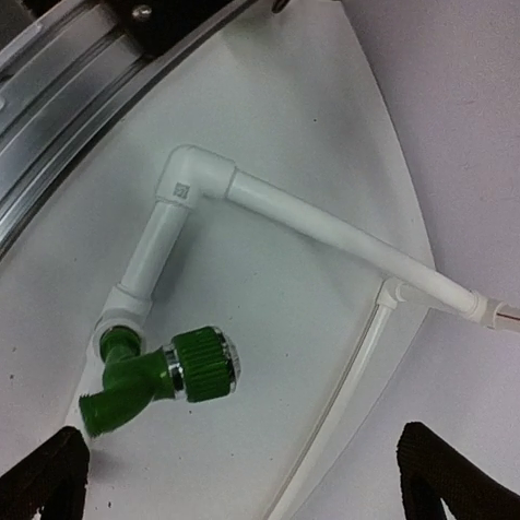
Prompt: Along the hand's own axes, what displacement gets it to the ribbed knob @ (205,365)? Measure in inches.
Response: left: 0.8, down: 1.5 and forward: 2.9

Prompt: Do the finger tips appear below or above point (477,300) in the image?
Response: below

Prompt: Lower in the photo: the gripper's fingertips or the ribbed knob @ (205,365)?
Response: the gripper's fingertips

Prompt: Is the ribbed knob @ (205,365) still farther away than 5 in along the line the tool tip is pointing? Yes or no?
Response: no

